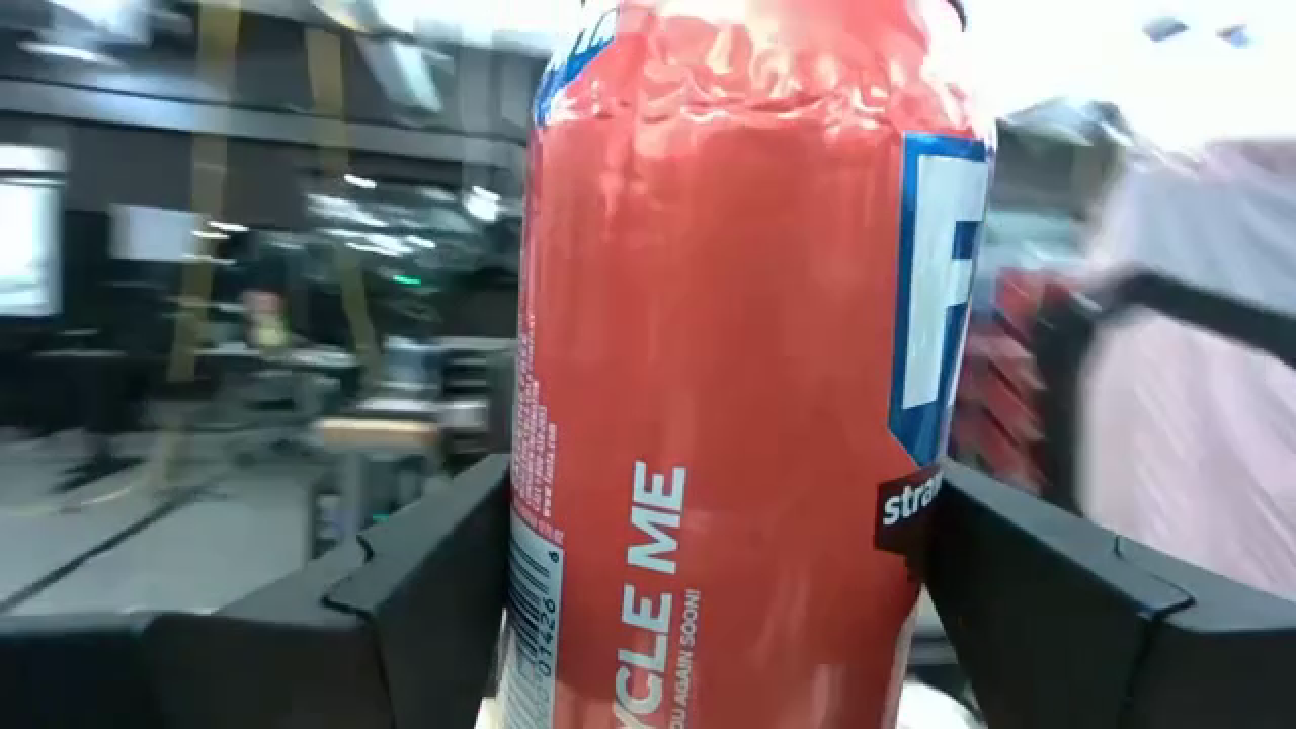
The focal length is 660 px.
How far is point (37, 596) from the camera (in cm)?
217.2
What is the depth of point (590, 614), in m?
0.082
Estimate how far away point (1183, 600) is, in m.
0.060
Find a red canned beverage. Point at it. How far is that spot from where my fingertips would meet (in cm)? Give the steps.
Where the fingertips would meet: pixel (714, 485), depth ≈ 11.0 cm
Red canned beverage: pixel (762, 140), depth ≈ 7.1 cm
Forward = object depth − fingertip depth = 7.1 − 11.0 = -3.9 cm
Right of the fingertips ≈ 0.2 cm
Down from the fingertips ≈ -4.4 cm
Distance = √(forward² + right² + down²) = √((-3.9)² + 0.2² + (-4.4)²) = 5.9 cm
